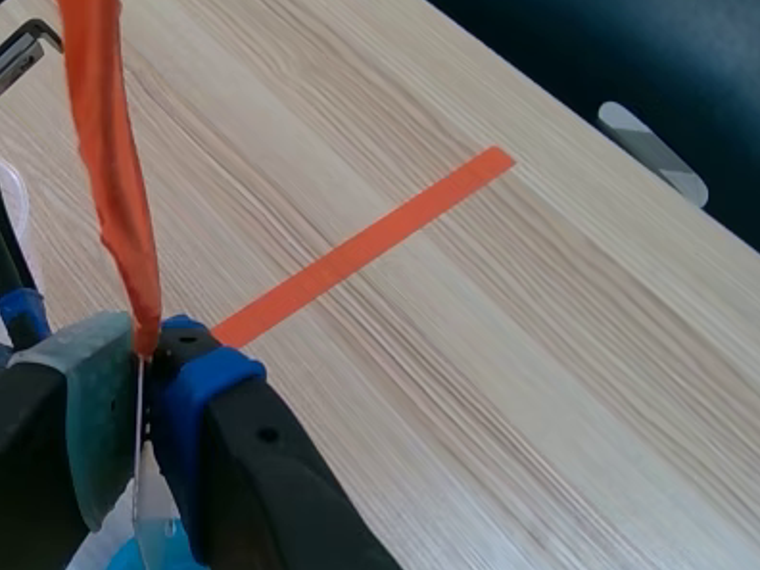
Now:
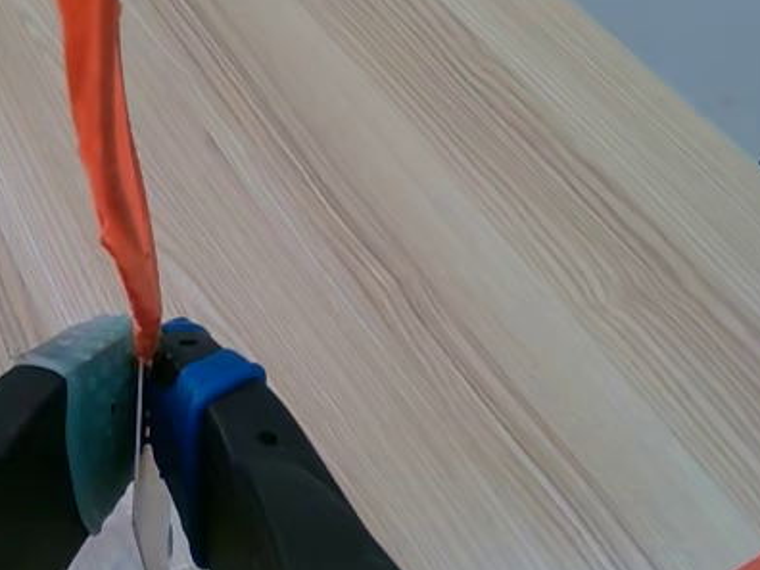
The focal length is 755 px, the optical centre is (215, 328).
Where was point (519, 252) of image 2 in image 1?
[227, 48]
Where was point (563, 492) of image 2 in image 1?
[256, 193]
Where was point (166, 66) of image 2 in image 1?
out of view
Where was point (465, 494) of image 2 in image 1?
[185, 203]
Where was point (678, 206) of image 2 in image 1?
[343, 9]
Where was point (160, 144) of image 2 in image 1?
out of view
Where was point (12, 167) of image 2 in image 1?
out of view
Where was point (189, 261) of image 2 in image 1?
out of view
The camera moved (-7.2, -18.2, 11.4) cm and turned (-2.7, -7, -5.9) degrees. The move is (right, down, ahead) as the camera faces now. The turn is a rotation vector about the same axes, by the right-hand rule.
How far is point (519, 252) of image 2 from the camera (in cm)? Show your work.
Match in image 1: (227, 48)
Lens distortion: small
With the camera's turn undone = (227, 48) rotated by (2.7, 7, 5.9) degrees = (353, 11)
Disparity in y = 11 - 252 = -241 px
Pixels from centre = 11 - 328 = -317 px
Depth = (focal length × move down - pixels from centre × move ahead) / disparity = (755 × (-18.2) - (-317) × 11.4) / (-241) = (-13741 - (-3613.8)) / (-241) = -10127.2 / (-241) = 42.0 cm
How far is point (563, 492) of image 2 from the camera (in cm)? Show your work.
Match in image 1: (256, 193)
Lens distortion: small
With the camera's turn undone = (256, 193) rotated by (2.7, 7, 5.9) degrees = (366, 163)
Disparity in y = 163 - 492 = -329 px
Pixels from centre = 163 - 328 = -165 px
Depth = (focal length × move down - pixels from centre × move ahead) / disparity = (755 × (-18.2) - (-165) × 11.4) / (-329) = (-13741 - (-1881)) / (-329) = -11860 / (-329) = 36.0 cm
